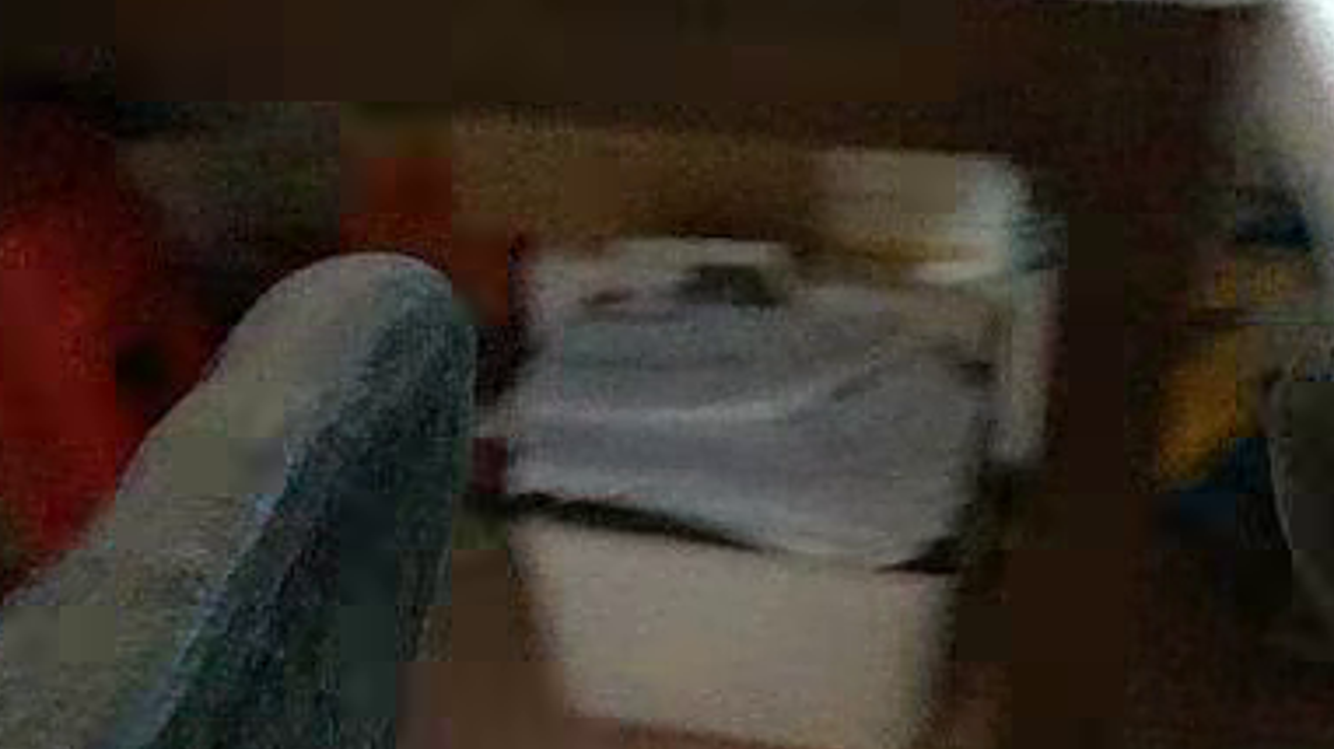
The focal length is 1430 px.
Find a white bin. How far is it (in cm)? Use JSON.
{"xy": [793, 652], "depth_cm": 104.8}
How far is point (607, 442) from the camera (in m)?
1.017
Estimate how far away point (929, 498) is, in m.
0.972
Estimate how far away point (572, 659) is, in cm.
111.5
